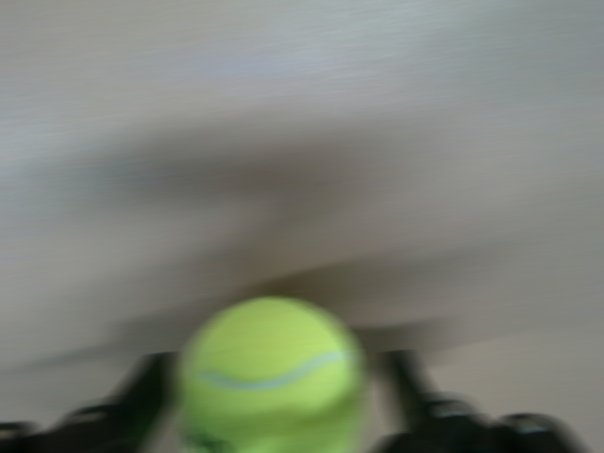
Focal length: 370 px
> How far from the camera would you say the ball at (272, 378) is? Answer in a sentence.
Measured from the camera, the ball at (272, 378) is 11.3 cm away.
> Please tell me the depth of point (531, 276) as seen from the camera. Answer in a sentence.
The estimated depth of point (531, 276) from the camera is 15.5 cm.
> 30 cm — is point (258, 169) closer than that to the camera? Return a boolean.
true
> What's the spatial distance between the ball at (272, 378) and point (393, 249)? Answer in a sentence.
In the real scene, the ball at (272, 378) and point (393, 249) are separated by 7.2 cm, point to point.
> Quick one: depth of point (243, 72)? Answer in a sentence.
Point (243, 72) has a depth from the camera of 13.0 cm.
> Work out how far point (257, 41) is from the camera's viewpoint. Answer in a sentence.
From the look of it, point (257, 41) is 12.7 cm from the camera.
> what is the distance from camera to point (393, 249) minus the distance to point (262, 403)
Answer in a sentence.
The camera's distance to point (393, 249) is greater than its distance to point (262, 403) by 4.1 cm.
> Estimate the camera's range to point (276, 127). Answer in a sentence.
From the lens, point (276, 127) is about 13.6 cm away.
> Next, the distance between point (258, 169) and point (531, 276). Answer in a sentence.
Point (258, 169) and point (531, 276) are 12.4 cm apart.
